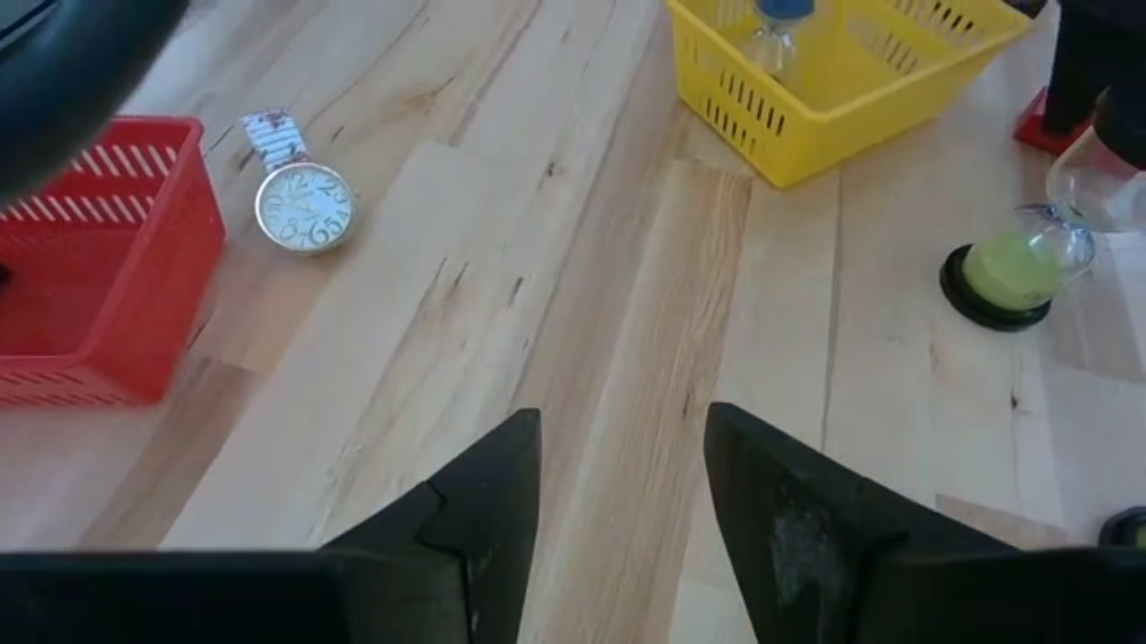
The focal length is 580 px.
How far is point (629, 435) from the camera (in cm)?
22.6
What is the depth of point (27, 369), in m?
0.18
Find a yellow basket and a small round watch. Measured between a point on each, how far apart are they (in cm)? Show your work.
Yellow basket: at (842, 81), depth ≈ 34.9 cm
Small round watch: at (299, 204), depth ≈ 25.4 cm
Offset in the image plane ≈ 29.8 cm
Depth offset = 34.9 - 25.4 = 9.5 cm
Total distance = sqrt(offset in the image plane^2 + depth offset^2) = sqrt(29.8^2 + 9.5^2) = 31.3 cm
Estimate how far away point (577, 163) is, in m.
0.30
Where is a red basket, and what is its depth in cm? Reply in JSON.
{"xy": [99, 269], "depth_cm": 25.6}
